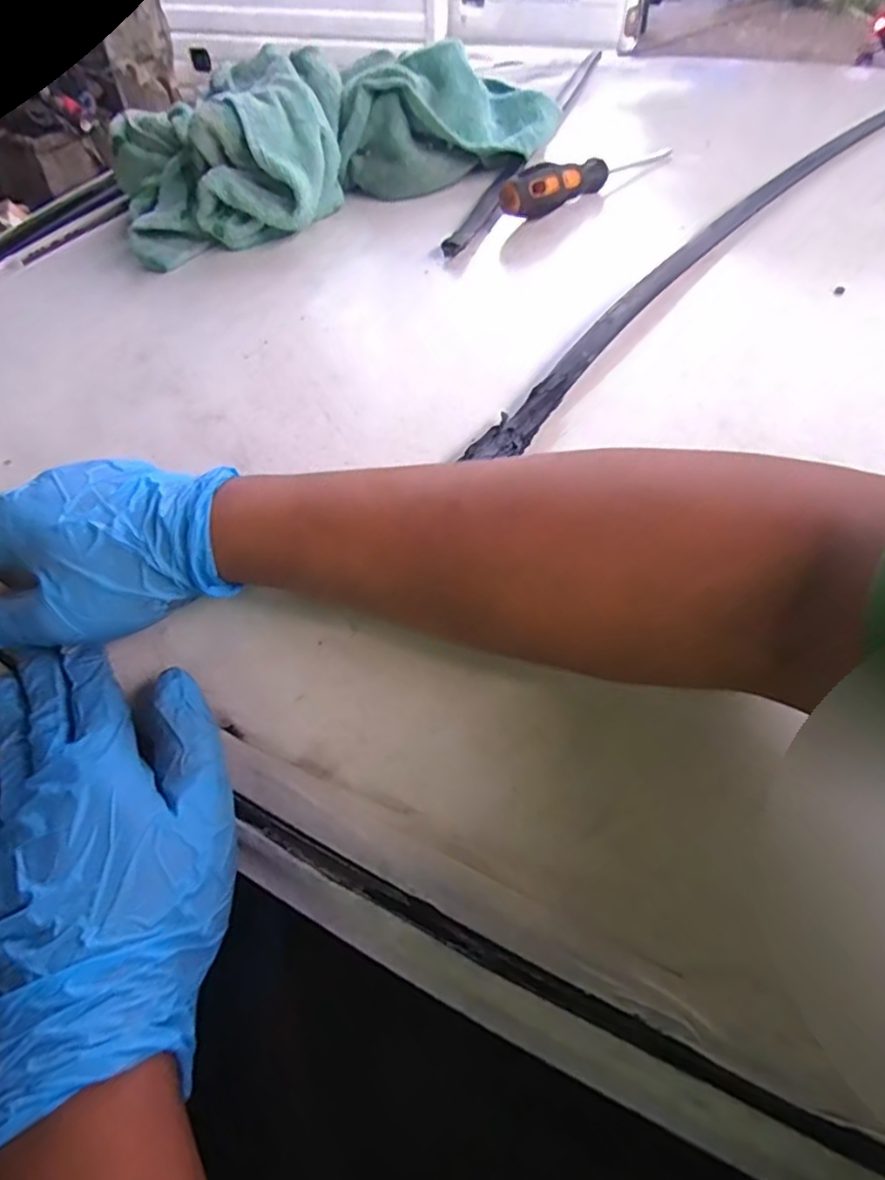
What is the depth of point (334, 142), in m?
0.49
